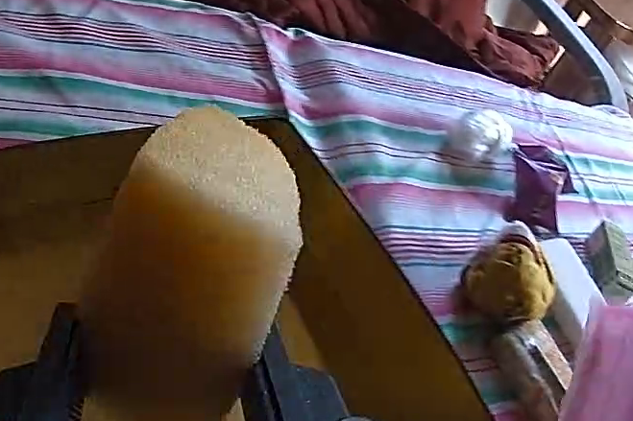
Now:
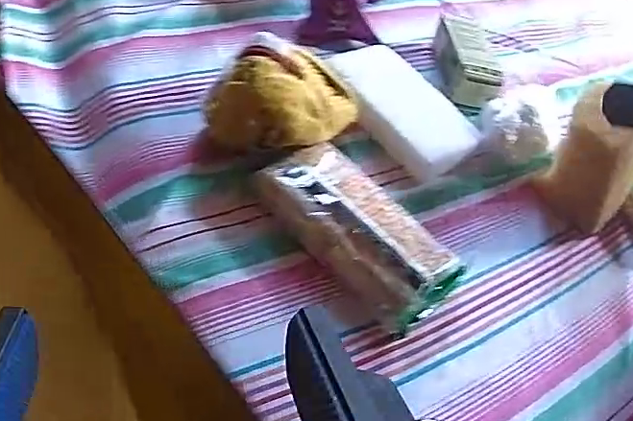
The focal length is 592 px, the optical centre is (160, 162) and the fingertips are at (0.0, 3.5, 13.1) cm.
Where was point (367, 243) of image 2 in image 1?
[564, 404]
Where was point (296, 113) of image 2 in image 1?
[536, 296]
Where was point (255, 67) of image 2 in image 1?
[521, 254]
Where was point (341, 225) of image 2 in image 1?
[550, 388]
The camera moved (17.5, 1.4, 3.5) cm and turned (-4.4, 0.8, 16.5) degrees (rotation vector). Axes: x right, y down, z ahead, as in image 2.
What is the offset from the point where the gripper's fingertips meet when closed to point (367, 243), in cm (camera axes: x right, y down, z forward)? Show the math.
In image 1: (564, 404)
Lens distortion: too large to triangulate
Estimated depth ≈ 24.9 cm
Right of the camera ≈ 9.1 cm
Down from the camera ≈ 3.6 cm
Offset = (right, down, depth) - fingertips = (9.1, 3.6, 24.9) - (0.0, 3.5, 13.1) = (9.1, 0.1, 11.8) cm
Would closing now pinch that exact spot? no
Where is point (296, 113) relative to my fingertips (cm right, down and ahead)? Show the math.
In image 1: (536, 296)
Lens distortion: too large to triangulate
Estimated depth ≈ 27.8 cm
Right of the camera ≈ 6.5 cm
Down from the camera ≈ -2.4 cm
Offset = (right, down, depth) - fingertips = (6.5, -2.4, 27.8) - (0.0, 3.5, 13.1) = (6.5, -5.9, 14.7) cm
Would closing now pinch that exact spot? no
